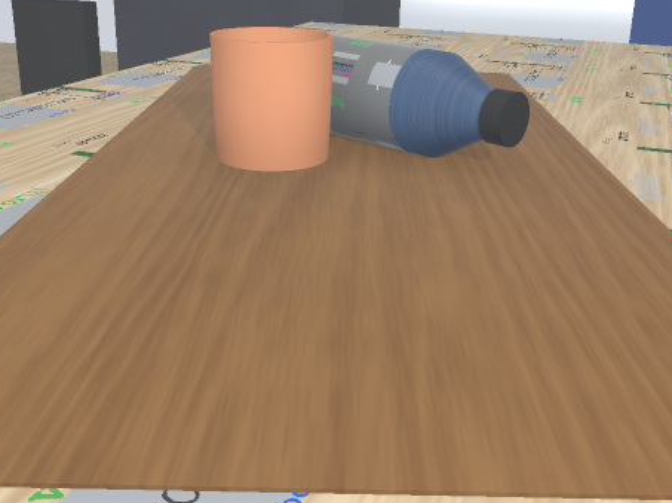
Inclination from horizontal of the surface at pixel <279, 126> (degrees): 88 deg
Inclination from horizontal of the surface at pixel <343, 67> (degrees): 55 deg
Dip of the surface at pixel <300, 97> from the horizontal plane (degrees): 89 deg
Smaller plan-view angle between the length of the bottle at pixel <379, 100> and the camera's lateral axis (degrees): 43 deg
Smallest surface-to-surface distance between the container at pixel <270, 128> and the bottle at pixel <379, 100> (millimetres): 5 millimetres
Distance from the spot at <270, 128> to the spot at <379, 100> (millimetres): 66 millimetres
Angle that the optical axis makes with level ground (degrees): 22 deg
